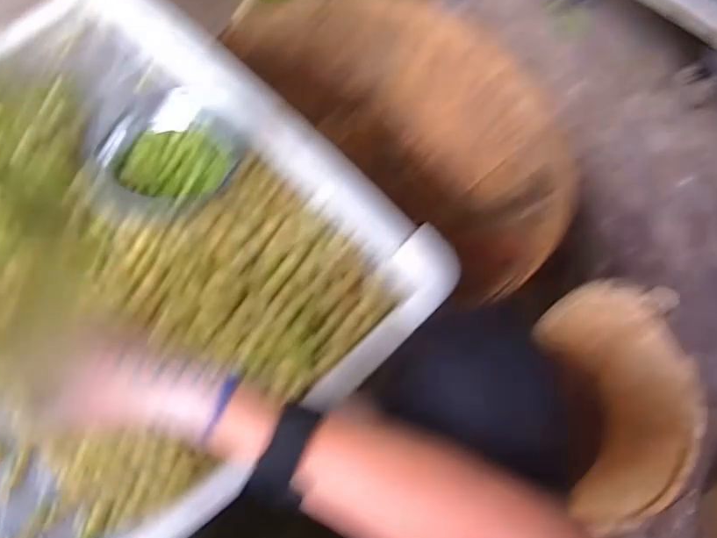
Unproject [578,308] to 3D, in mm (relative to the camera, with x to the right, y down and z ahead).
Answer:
(311, 57, 716)

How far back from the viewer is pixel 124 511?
40.7cm

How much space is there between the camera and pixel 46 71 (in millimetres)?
518

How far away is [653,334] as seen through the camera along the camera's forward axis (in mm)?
684

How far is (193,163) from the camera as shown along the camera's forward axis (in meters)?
0.519

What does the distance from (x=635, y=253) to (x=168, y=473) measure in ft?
3.126

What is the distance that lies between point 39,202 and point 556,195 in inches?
26.21

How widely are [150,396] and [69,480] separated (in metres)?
0.210

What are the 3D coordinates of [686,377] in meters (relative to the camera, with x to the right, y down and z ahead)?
(0.474, 0.155, 0.655)

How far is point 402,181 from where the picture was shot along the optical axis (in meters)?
0.950

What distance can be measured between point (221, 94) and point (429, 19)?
19.25 inches

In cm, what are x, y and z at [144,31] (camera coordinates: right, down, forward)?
(-25.0, -28.8, 56.9)

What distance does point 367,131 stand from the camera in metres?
0.976

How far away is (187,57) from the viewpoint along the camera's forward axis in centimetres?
55.3

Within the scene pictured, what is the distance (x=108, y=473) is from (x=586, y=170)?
0.983 meters

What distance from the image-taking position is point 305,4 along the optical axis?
2.661ft

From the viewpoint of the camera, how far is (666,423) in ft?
2.235
